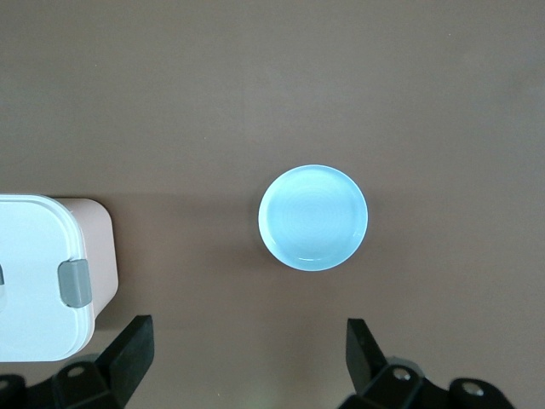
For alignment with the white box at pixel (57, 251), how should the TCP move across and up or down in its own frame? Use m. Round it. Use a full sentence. Aligning the claw with the white box at pixel (57, 251) in the tool frame takes 0.27m left and 0.03m down.
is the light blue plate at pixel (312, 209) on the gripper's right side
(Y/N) Y
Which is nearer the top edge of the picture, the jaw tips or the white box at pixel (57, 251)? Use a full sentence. The white box at pixel (57, 251) is closer to the top edge than the jaw tips.
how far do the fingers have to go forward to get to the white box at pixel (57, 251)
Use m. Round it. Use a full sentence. The gripper's remaining advance to be level with the white box at pixel (57, 251) is 0.27m.
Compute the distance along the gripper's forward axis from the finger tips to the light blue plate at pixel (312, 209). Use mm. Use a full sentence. The approach depth from the fingertips to the light blue plate at pixel (312, 209) is about 410mm.
